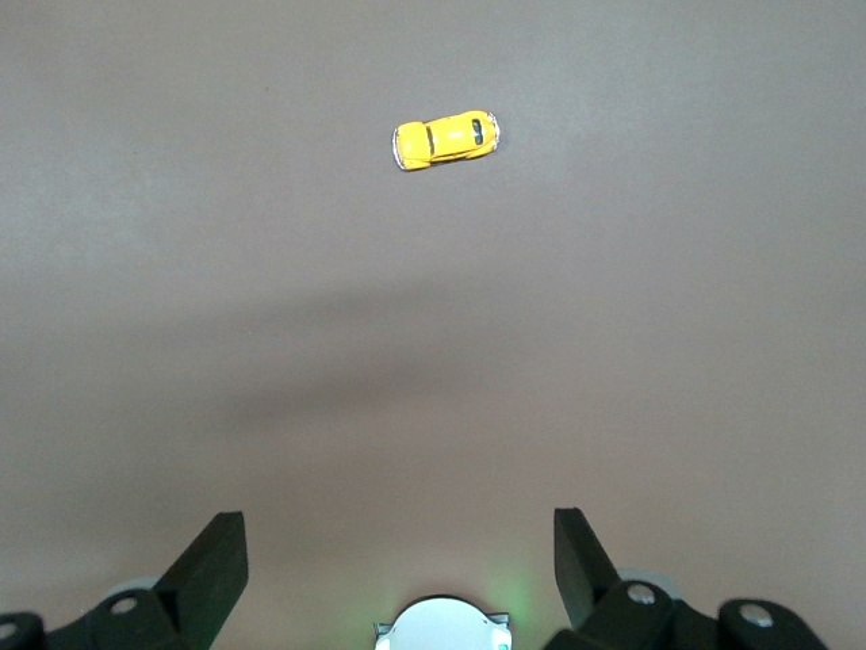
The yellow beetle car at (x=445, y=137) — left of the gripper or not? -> No
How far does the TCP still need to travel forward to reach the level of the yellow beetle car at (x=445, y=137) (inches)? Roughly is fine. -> 15in
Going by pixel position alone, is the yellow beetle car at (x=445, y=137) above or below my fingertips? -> Above
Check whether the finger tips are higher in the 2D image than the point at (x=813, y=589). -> Yes
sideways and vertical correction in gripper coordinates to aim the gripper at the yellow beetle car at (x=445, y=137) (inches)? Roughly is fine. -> 1in right, 8in up
